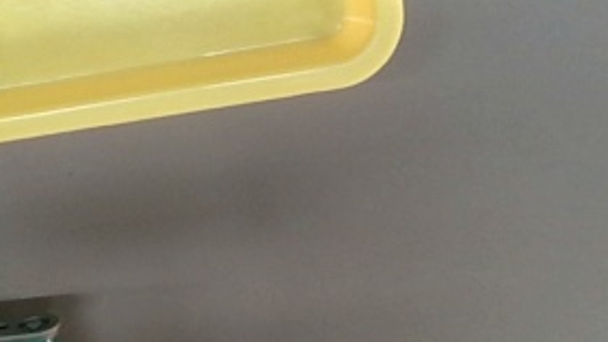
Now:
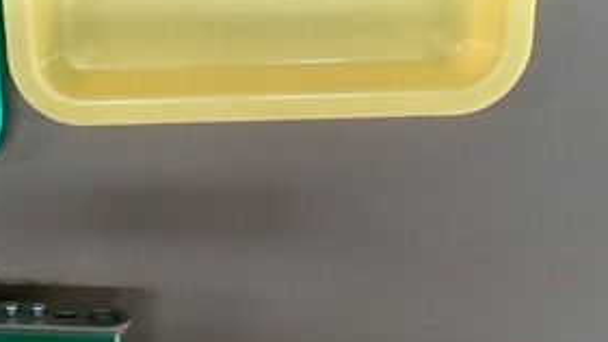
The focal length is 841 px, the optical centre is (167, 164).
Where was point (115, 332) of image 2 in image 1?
[46, 336]
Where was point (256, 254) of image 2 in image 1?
[178, 246]
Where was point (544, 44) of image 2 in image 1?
[415, 11]
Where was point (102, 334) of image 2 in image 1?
[34, 340]
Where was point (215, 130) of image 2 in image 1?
[121, 133]
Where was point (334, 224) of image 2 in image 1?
[248, 207]
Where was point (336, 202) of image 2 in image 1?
[247, 186]
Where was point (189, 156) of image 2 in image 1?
[100, 161]
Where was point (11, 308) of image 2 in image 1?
out of view
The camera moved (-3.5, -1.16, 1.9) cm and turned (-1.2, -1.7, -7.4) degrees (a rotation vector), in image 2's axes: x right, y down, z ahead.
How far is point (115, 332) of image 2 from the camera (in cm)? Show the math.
Match in image 1: (46, 336)
Lens distortion: small
Corrected for the turn = (46, 336) rotated by (1.2, 1.7, 7.4) degrees = (52, 302)
Parallax in x = 52 − 115 = -63 px
Pixels from centre = 52 − 167 = -115 px
Depth = (focal length × move right − pixels from centre × move ahead) ÷ parallax = (841 × (-3.5) − (-115) × 1.9) ÷ (-63) = (-2943.5 − (-218.5)) ÷ (-63) = -2725 ÷ (-63) = 43.3 cm
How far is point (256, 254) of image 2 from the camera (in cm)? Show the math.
Match in image 1: (178, 246)
Lens distortion: small
Corrected for the turn = (178, 246) rotated by (1.2, 1.7, 7.4) degrees = (193, 231)
Parallax in x = 193 − 256 = -63 px
Pixels from centre = 193 − 167 = 26 px
Depth = (focal length × move right − pixels from centre × move ahead) ÷ parallax = (841 × (-3.5) − 26 × 1.9) ÷ (-63) = (-2943.5 − 49.4) ÷ (-63) = -2992.9 ÷ (-63) = 47.5 cm
